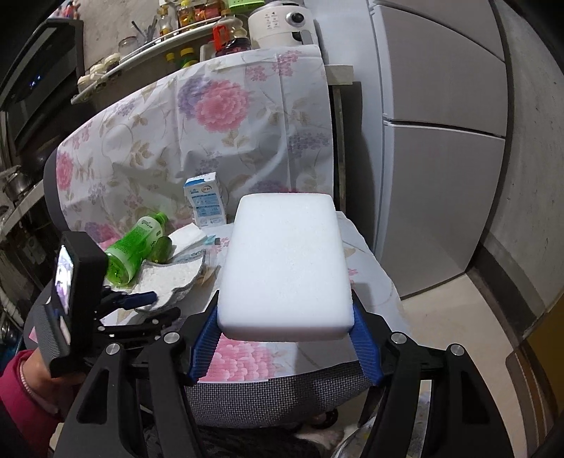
white rectangular foam block position in the image	x=286, y=268
point-to-point distance the spot at x=421, y=195–the spot at x=193, y=353	54 cm.
true distance the spot at x=322, y=409 to the spot at x=314, y=307	14 cm.
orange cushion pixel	Not in view.
